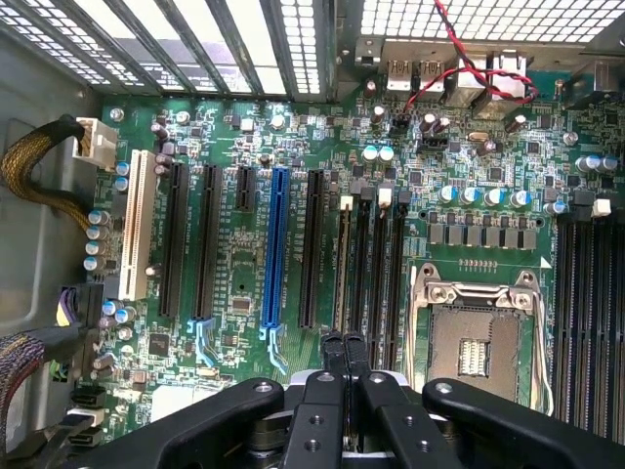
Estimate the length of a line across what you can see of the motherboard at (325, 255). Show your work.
Physical span: about 27.2 cm
Edges: (87, 269), (558, 243)
Span in pixels = sqrt((558 - 87)^2 + (269 - 243)^2) = 472 px
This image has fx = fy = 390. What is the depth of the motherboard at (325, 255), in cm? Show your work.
Depth = focal length * physical span / span in pixels = 390 * 27.2 / 472 = 22.5 cm
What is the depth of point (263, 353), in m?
0.224
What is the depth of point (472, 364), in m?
0.216
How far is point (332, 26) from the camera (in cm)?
15.5
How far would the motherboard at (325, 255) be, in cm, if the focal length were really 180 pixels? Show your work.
Depth = focal length * physical span / span in pixels = 180 * 27.2 / 472 = 10.4 cm
